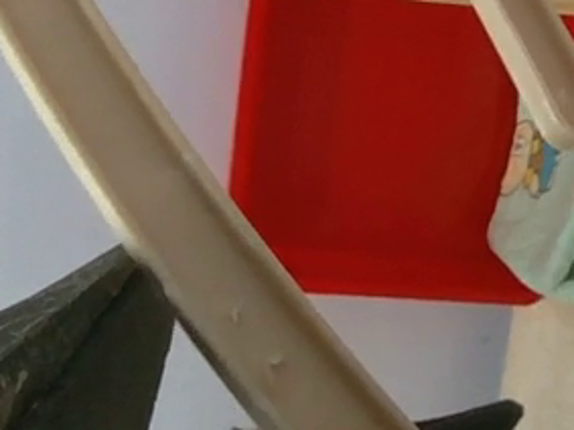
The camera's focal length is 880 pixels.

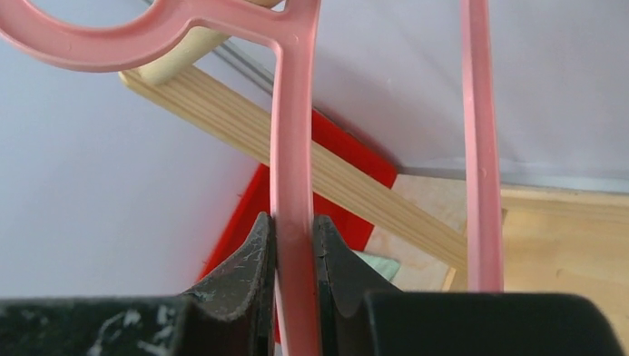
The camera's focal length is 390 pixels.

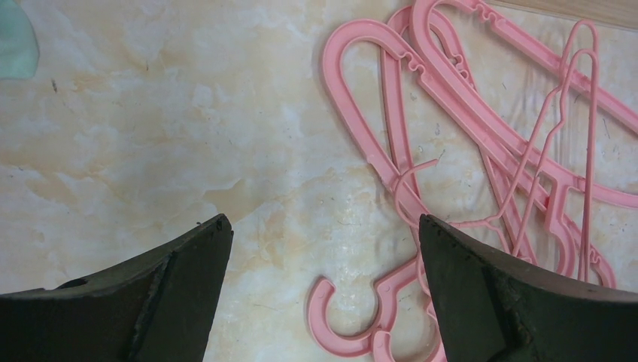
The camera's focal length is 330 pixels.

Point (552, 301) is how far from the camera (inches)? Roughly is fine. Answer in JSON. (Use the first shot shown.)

{"result_in": 30}

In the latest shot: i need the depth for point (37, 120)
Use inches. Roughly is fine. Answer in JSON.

{"result_in": 8}

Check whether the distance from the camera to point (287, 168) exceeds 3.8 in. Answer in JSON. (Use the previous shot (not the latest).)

{"result": true}

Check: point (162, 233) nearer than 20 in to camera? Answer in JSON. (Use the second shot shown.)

{"result": false}

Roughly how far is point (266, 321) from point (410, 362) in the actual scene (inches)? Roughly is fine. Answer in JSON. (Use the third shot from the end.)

{"result_in": 31}

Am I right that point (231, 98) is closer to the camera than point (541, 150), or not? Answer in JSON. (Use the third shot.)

{"result": true}

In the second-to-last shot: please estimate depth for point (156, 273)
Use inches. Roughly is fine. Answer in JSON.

{"result_in": 28}

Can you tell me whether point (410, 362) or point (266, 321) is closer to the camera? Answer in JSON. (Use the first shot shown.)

{"result": "point (266, 321)"}

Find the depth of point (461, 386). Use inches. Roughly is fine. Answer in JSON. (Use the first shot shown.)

{"result_in": 35}

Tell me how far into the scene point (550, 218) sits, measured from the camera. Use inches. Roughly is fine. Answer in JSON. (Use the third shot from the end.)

{"result_in": 28}

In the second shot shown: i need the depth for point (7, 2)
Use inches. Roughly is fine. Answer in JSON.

{"result_in": 5}

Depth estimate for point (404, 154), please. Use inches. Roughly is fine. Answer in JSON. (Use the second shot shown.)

{"result_in": 35}

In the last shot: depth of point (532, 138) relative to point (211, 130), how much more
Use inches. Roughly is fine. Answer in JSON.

{"result_in": 3}

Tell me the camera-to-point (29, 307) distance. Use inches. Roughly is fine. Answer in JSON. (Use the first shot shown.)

{"result_in": 4}

